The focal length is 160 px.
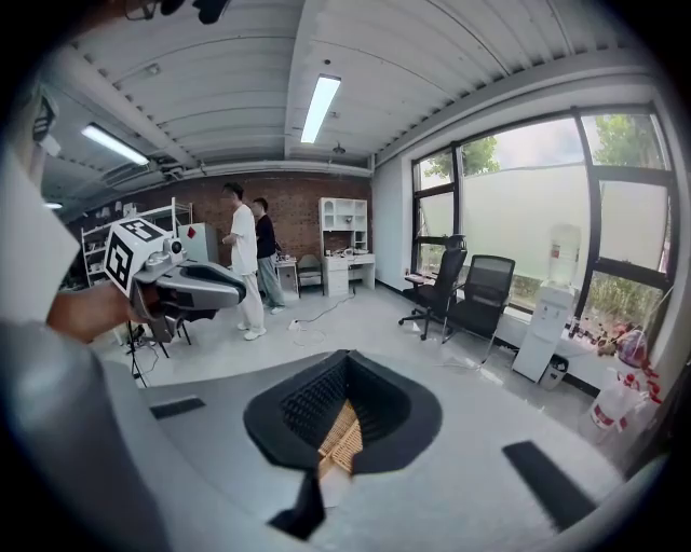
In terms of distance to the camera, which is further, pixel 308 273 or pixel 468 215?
pixel 308 273

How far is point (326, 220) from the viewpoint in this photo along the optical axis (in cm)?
320.8

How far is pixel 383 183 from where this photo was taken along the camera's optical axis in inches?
123.73

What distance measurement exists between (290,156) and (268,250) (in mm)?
2217

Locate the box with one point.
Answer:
(342, 431)

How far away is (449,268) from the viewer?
5.072ft

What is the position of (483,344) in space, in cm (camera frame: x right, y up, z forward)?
(152.8, -82.6, 142.2)

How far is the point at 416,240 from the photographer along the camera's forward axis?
290.8cm

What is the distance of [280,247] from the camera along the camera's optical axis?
3.033 metres

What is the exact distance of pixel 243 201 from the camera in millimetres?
2785

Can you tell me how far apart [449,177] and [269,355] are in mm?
3372

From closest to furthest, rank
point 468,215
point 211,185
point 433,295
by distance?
1. point 433,295
2. point 468,215
3. point 211,185

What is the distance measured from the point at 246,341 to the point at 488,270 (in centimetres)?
284.2

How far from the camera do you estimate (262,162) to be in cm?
241.2

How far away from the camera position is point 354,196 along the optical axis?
3533mm

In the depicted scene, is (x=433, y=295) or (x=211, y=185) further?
(x=211, y=185)

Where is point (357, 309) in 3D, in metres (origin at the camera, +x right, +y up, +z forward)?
(0.174, -0.616, 2.528)

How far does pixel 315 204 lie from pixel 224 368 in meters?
3.195
